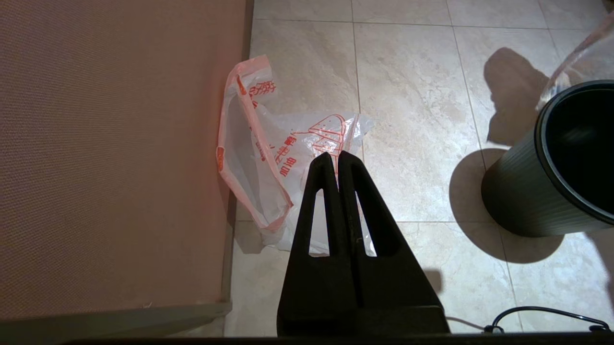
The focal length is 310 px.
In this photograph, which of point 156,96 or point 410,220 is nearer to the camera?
point 156,96

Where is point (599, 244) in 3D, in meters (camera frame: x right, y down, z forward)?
(0.660, 0.157, 0.690)

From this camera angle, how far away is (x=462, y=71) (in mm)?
847

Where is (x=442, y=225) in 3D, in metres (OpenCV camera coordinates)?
(0.308, 0.113, 0.697)

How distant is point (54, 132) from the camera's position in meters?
0.181

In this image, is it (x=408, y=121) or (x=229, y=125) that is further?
(x=408, y=121)

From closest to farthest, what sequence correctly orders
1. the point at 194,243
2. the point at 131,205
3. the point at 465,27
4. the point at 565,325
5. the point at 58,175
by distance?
the point at 58,175, the point at 131,205, the point at 194,243, the point at 565,325, the point at 465,27

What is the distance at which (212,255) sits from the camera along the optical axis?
0.507m

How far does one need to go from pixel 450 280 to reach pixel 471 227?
131 millimetres

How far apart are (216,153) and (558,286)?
0.753 metres

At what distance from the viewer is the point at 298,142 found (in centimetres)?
76.1

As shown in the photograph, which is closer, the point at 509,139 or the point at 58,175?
the point at 58,175

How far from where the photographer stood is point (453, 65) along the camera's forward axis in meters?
0.854

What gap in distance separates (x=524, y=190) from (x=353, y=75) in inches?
18.97

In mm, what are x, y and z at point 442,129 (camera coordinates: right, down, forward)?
(347, -116, 783)

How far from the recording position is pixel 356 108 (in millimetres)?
799

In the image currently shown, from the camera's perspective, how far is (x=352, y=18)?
0.904m

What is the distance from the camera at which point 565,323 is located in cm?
63.0

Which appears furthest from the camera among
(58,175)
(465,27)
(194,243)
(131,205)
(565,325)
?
(465,27)

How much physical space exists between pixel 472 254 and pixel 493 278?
0.063 metres

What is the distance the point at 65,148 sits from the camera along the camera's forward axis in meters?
0.189

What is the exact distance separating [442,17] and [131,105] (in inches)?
37.37

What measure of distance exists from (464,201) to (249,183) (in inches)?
19.96
